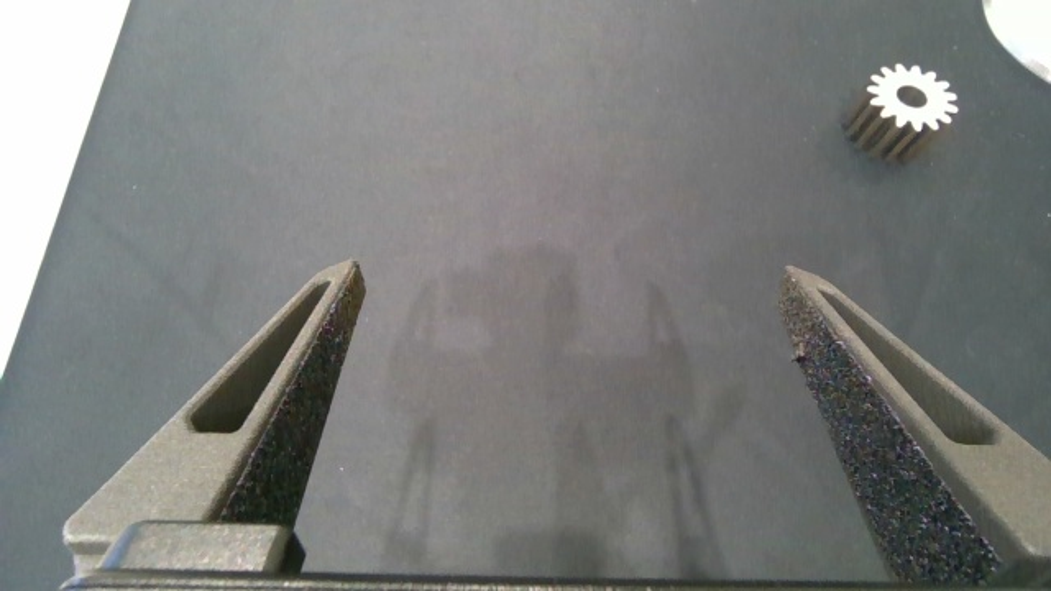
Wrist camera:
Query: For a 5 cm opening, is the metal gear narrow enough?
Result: yep
